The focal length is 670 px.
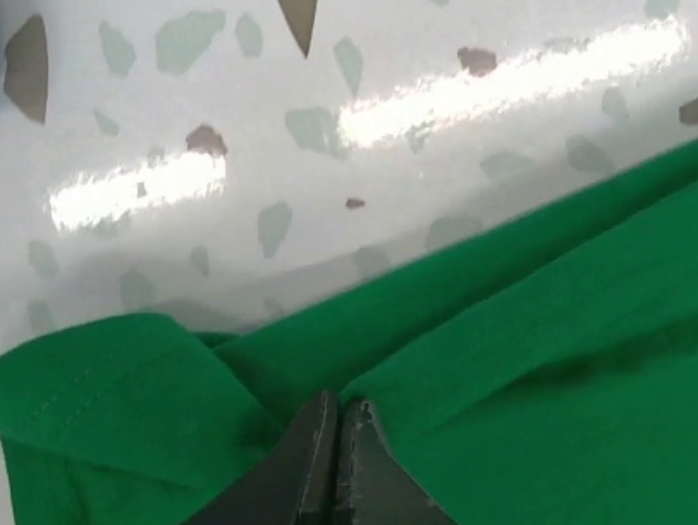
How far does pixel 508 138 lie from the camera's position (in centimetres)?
19.0

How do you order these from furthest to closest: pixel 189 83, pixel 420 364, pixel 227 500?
pixel 189 83 > pixel 420 364 > pixel 227 500

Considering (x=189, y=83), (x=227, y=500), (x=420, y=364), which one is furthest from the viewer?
(x=189, y=83)

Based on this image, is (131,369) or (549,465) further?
(549,465)

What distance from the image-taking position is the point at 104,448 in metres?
0.173

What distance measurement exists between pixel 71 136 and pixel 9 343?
6.1 cm

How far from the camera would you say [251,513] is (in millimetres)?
82

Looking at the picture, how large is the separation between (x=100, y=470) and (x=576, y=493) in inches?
5.43

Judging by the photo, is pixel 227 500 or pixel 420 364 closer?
pixel 227 500

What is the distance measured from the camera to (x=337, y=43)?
186 mm

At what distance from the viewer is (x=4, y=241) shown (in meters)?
0.189

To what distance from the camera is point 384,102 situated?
0.617 feet

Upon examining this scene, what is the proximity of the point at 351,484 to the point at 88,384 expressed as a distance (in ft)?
0.344

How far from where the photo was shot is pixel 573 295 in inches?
6.72

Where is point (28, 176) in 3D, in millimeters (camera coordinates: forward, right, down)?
(188, -87, -23)

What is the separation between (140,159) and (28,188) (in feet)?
0.104

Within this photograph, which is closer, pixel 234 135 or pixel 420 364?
pixel 420 364

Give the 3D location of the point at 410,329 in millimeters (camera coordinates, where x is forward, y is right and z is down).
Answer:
(182, 17, 18)

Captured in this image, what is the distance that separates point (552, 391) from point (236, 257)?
98mm

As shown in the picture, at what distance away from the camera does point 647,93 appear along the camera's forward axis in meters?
0.190

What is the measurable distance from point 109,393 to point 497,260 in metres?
0.107

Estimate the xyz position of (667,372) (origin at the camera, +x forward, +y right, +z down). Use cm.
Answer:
(19.0, 9.4, 3.2)

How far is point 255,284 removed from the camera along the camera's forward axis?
192 millimetres
